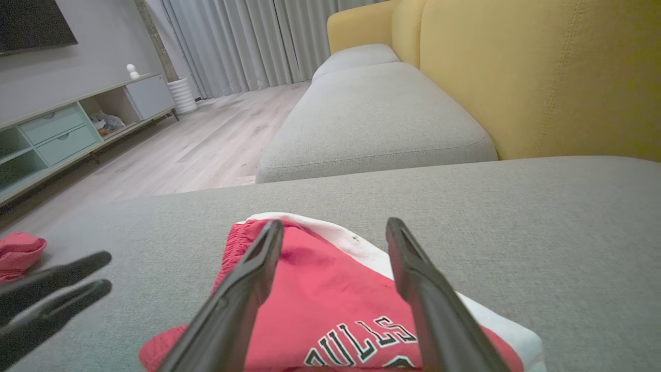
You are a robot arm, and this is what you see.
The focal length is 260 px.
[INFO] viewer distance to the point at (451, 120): 60 centimetres.
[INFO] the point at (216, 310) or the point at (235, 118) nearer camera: The point at (216, 310).
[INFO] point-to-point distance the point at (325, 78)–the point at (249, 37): 267 centimetres.
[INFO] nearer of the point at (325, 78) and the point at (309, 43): The point at (325, 78).
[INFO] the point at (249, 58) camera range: 335 centimetres.
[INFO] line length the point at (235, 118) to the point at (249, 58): 146 centimetres.
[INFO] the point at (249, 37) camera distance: 322 centimetres.
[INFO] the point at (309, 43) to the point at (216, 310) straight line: 379 centimetres.
